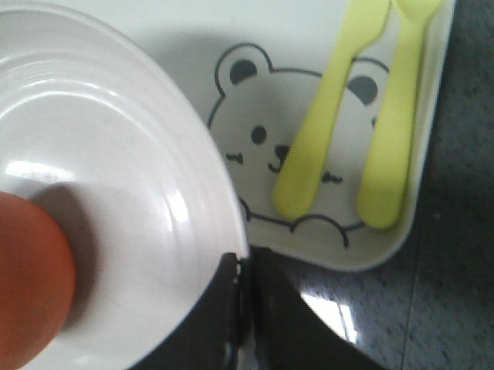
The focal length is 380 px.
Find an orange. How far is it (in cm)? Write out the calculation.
Pixel: (36, 262)
Edge pixels: (37, 206), (37, 354)
Span in the image = 354 - 206 = 148 px
Physical span ≈ 5.6 cm
Depth = focal length · physical span / span in the image = 380 · 5.6 / 148 = 14.4 cm
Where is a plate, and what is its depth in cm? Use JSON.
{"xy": [105, 144], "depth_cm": 14.7}
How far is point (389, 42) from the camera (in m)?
0.205
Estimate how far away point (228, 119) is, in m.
0.228
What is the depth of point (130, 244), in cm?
15.1
